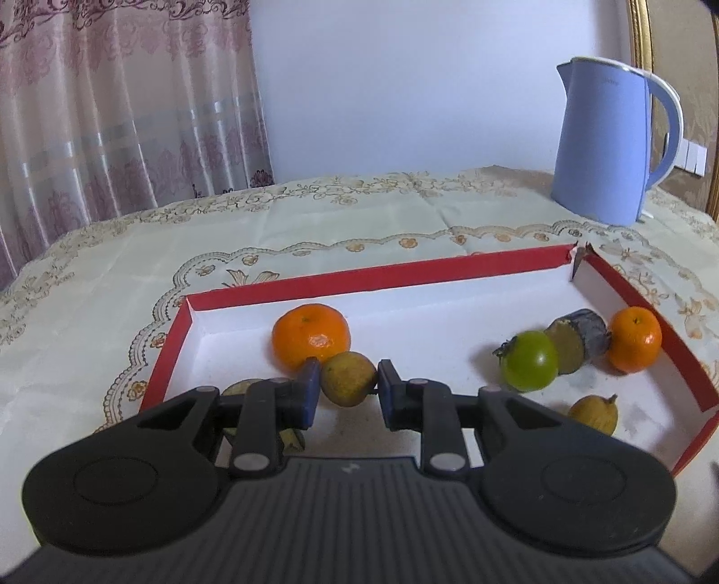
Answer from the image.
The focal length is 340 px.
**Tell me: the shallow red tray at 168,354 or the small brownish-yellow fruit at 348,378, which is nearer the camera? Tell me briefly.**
Going with the small brownish-yellow fruit.

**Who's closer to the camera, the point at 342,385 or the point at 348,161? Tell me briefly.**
The point at 342,385, I think.

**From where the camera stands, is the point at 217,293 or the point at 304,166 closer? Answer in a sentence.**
The point at 217,293 is nearer the lens.

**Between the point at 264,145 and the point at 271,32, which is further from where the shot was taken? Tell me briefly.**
Probably the point at 264,145.

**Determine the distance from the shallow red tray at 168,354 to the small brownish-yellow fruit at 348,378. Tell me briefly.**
Looks like 0.114m.

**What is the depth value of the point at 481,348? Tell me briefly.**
About 0.202m.

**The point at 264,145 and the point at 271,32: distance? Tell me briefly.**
Somewhere around 0.445m.

